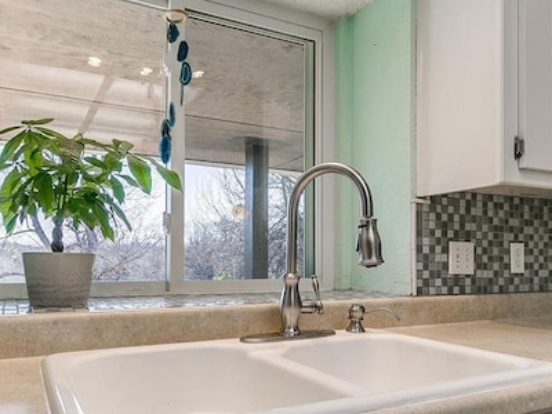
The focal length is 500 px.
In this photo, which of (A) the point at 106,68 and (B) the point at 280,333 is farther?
(A) the point at 106,68

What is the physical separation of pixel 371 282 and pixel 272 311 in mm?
510

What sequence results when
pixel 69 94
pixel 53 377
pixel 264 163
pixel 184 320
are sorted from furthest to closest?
pixel 264 163 > pixel 69 94 > pixel 184 320 > pixel 53 377

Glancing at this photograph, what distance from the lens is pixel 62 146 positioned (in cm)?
109

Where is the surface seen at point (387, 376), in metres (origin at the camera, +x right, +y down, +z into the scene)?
(0.27, 0.41, 1.17)

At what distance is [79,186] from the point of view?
1134 mm

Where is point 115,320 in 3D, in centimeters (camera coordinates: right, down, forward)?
(-35, 25, 105)

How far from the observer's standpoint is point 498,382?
0.76 metres

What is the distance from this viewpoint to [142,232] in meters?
1.49

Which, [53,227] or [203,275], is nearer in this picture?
[53,227]

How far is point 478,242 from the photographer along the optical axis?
5.24 feet

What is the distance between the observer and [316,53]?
183 centimetres

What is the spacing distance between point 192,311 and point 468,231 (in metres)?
0.95

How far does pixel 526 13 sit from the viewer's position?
1.33m

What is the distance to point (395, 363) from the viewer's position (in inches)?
46.3

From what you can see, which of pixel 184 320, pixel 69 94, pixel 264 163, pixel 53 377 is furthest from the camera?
pixel 264 163

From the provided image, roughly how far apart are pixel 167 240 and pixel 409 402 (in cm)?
100

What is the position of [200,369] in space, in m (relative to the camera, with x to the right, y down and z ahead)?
(-0.16, 0.35, 1.04)

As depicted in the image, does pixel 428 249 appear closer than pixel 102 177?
No

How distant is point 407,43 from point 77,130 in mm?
1020

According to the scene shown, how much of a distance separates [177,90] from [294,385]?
1016 mm

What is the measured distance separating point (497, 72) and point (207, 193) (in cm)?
89

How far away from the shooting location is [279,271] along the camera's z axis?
1668mm
